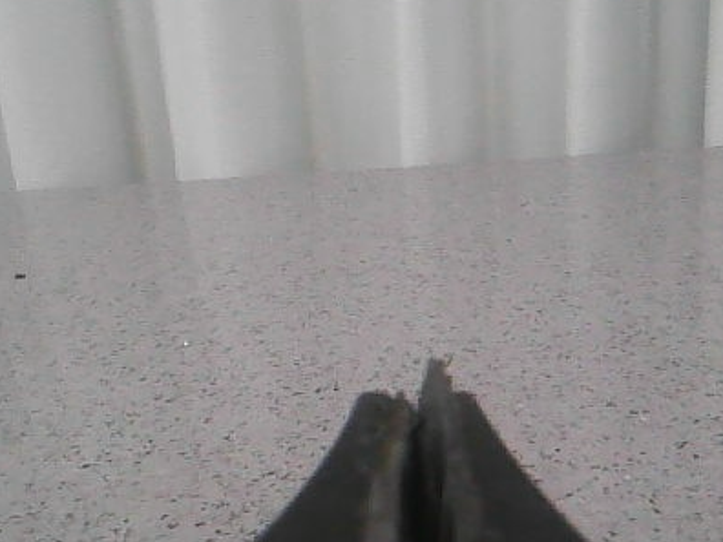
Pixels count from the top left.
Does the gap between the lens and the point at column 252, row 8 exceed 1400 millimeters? No
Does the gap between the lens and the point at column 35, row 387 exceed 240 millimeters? Yes
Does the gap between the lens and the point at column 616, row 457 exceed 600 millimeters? No
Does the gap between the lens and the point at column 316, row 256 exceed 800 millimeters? No
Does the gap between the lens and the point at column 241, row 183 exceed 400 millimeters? Yes
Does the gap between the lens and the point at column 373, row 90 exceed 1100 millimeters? No
